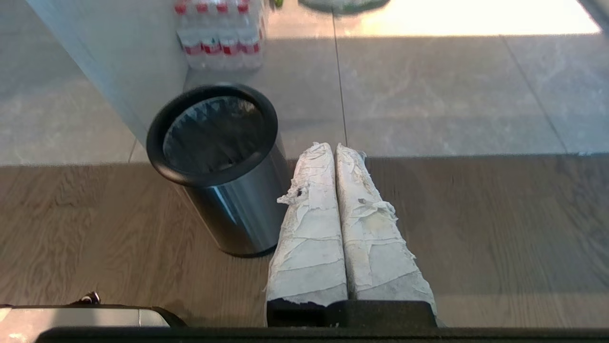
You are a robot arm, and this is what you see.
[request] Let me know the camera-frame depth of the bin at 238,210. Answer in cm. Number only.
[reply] 52.0
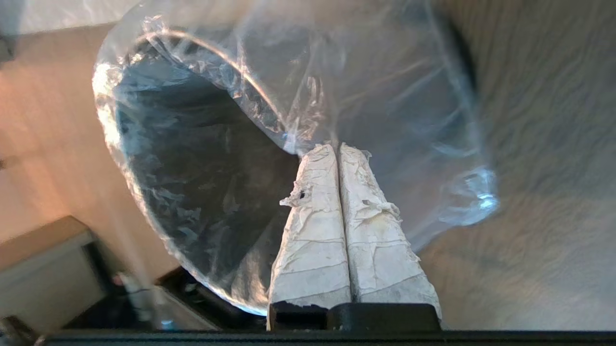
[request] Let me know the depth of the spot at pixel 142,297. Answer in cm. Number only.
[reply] 149.1
